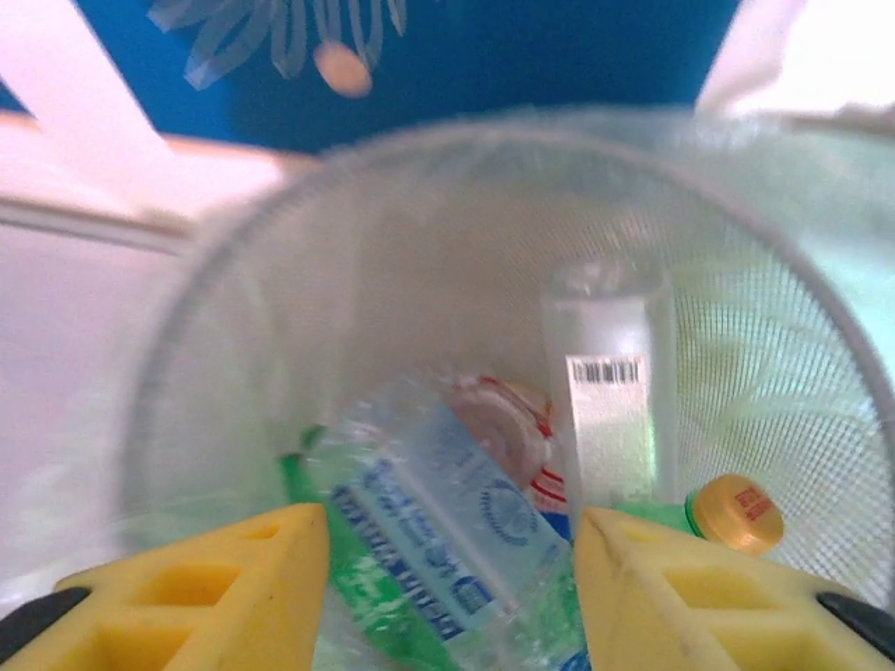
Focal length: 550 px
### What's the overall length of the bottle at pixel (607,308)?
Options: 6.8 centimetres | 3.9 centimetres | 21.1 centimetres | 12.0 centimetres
12.0 centimetres

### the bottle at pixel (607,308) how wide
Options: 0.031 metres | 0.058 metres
0.058 metres

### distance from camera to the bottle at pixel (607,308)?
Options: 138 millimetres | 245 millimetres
245 millimetres

